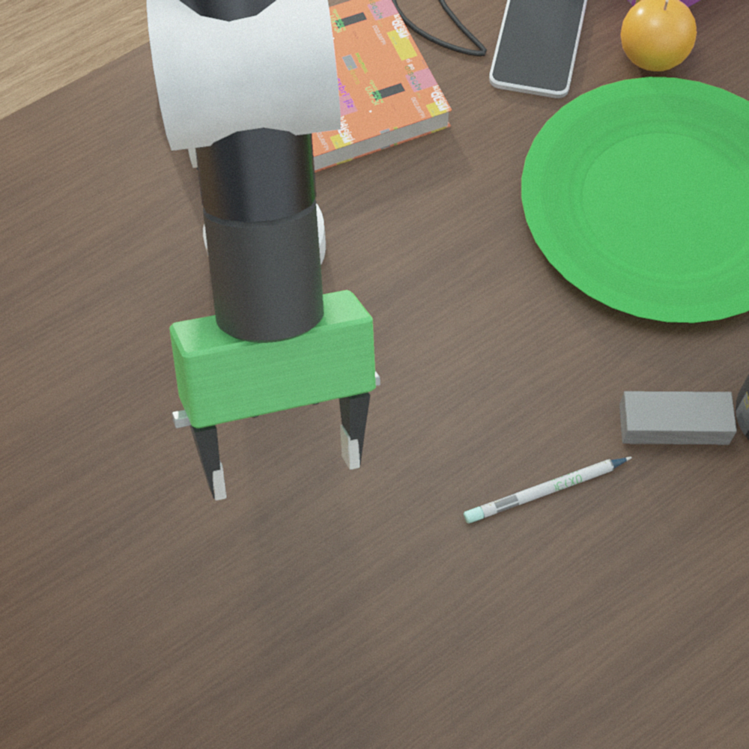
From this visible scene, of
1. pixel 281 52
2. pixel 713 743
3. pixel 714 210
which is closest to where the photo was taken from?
pixel 281 52

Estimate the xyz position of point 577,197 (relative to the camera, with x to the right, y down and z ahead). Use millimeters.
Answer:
(172, -150, 1061)

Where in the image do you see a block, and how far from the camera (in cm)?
(677, 417), 94.5 cm

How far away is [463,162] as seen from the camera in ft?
3.562

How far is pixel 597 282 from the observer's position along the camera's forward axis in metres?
1.013

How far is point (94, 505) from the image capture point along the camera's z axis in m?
0.946

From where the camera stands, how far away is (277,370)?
0.658 metres

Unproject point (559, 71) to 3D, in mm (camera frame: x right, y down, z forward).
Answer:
(165, -271, 1120)

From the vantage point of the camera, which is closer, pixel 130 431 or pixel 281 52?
pixel 281 52

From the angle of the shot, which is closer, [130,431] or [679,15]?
[130,431]

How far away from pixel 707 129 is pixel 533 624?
46.9 cm

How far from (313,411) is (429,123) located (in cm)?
28.8

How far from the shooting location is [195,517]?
940 millimetres

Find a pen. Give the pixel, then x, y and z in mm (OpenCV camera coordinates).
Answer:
[542, 489], at (126, 86, 937)

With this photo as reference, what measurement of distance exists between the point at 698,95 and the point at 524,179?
0.593 feet

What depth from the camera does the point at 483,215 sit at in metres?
1.061

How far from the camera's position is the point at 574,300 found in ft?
3.350

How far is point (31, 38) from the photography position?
2072mm

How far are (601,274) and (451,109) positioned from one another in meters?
0.200
